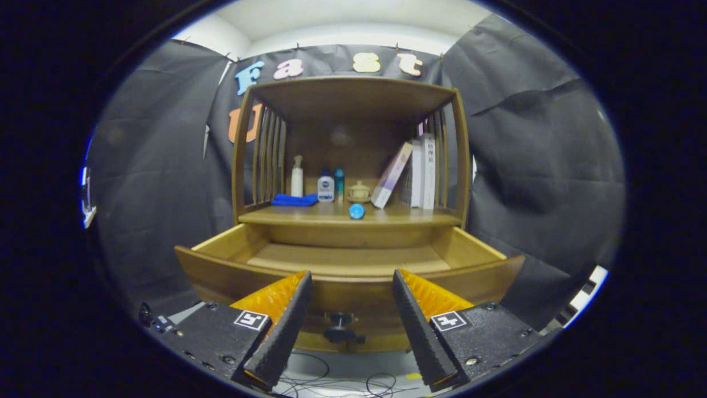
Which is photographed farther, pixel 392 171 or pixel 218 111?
pixel 218 111

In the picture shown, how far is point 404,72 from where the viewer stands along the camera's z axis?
0.93m

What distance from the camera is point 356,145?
27.79 inches

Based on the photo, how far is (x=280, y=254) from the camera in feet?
1.39

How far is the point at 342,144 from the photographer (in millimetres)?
705

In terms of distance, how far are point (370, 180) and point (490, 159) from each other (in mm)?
655

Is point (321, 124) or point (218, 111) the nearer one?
point (321, 124)

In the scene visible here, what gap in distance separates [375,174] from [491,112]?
744 millimetres

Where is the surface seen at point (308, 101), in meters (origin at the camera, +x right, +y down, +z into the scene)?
(-0.144, -0.356, 0.491)

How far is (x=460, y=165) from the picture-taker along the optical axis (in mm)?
380

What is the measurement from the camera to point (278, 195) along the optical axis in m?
0.58

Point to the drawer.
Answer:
(351,277)

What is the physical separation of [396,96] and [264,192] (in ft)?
1.75

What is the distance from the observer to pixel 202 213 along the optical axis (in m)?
0.93

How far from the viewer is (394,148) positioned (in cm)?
70.7

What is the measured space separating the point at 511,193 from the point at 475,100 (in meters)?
0.63

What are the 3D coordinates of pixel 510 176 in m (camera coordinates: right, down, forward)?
(0.709, -0.120, 0.588)
